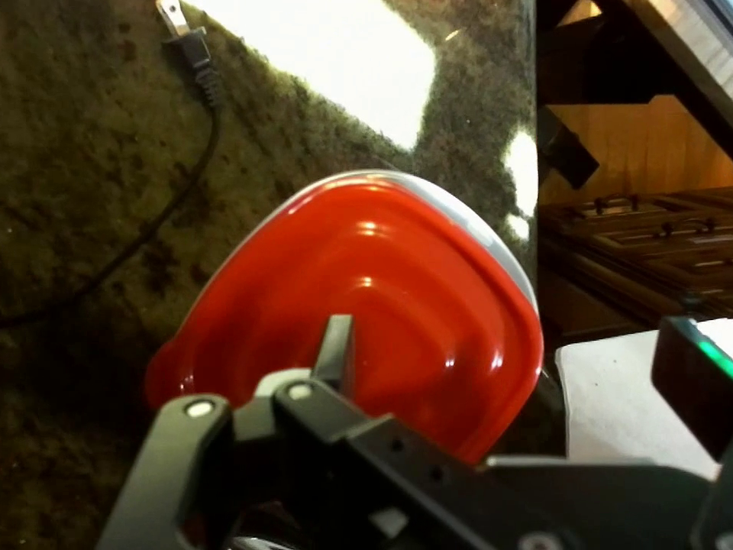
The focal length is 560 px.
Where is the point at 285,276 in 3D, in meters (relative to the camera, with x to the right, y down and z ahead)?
(-0.035, 0.001, 0.246)

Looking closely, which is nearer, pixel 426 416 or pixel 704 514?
pixel 704 514

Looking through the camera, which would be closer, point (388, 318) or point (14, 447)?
point (388, 318)

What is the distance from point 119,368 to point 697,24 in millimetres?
494

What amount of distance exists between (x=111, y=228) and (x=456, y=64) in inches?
8.42

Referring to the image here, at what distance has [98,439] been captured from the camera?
35.1 cm

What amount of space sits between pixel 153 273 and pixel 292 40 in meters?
0.152

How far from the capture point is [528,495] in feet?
0.284

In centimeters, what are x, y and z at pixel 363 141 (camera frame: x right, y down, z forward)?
(-0.2, -7.7, 32.3)

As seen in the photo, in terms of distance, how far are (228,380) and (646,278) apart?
23.75 inches

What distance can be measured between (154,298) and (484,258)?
19.4 cm

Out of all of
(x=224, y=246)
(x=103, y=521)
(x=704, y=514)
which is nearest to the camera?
(x=704, y=514)

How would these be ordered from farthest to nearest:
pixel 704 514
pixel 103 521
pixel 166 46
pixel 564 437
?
pixel 564 437
pixel 103 521
pixel 166 46
pixel 704 514

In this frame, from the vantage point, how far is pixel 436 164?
332 mm

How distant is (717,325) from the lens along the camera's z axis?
1.345ft

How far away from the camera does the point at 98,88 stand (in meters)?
0.300

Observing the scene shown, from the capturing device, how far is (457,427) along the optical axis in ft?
0.907

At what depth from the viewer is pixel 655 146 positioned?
124.7cm

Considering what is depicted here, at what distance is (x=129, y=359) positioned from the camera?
1.115 ft

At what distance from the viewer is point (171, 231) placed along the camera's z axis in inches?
12.73

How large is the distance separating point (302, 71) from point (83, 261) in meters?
0.161

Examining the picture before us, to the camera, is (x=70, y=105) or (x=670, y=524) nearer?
(x=670, y=524)

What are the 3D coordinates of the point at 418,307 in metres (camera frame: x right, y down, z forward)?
(0.025, 0.015, 0.260)
